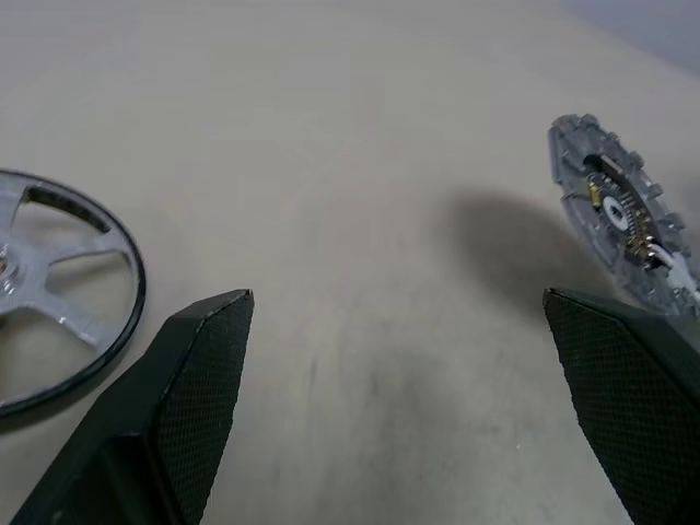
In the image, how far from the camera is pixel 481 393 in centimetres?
15.4

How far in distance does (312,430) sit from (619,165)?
180mm

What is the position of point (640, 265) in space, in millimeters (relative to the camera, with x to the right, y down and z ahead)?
(116, -1, 169)

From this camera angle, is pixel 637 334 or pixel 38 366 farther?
pixel 38 366

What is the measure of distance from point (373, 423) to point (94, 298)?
10.2 cm

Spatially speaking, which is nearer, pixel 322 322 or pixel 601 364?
pixel 601 364

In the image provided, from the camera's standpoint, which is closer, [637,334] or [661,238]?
[637,334]

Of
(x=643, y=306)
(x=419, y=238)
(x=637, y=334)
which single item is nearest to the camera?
(x=637, y=334)

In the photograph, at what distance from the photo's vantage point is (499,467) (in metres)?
0.14

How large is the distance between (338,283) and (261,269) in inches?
1.23

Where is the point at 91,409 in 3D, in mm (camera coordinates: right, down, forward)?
(-36, 20, 60)

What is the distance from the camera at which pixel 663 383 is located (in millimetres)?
64

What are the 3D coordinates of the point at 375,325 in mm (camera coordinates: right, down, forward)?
(10, 23, 166)

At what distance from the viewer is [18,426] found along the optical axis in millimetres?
115

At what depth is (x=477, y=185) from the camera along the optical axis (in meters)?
0.25

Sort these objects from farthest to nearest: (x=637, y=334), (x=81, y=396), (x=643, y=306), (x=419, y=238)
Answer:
(x=419, y=238)
(x=643, y=306)
(x=81, y=396)
(x=637, y=334)

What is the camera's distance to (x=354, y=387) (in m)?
0.14

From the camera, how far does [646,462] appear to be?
0.07 meters

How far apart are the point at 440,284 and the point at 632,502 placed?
121mm

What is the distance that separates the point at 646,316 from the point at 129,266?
0.15 metres

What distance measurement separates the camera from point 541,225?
0.757ft

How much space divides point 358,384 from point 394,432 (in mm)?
20

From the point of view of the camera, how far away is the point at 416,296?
0.18 metres
